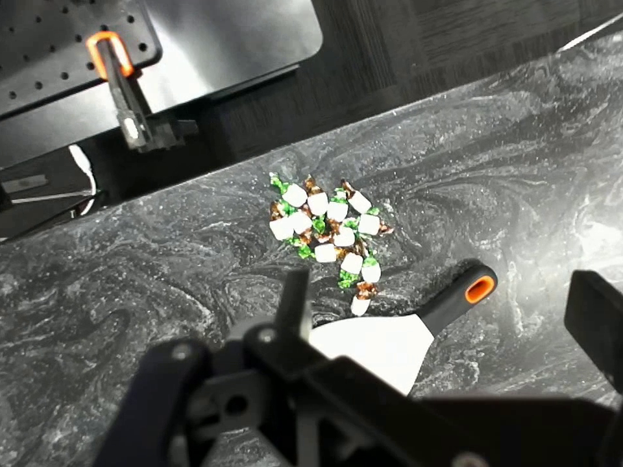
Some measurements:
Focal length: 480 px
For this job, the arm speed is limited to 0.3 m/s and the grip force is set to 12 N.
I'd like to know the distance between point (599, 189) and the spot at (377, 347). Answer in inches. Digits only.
12.4
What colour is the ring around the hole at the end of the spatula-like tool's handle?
Orange.
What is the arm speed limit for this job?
The arm speed limit for this job is 0.3 m/s.
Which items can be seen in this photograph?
The view contains small wrapped pieces, a spatula-like tool, a marbled surface, metallic equipment, a white cable and black gripper parts.
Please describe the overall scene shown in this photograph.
A dark, marbled surface with pale swirls holds a cluster of small white pieces with green and brown wrapping, beside a flat-bladed tool with a black handle. Black gripper parts occupy the lower foreground. Metallic equipment and a white cable are visible towards the upper left.
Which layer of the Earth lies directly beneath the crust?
The mantle lies directly beneath the Earth's crust.
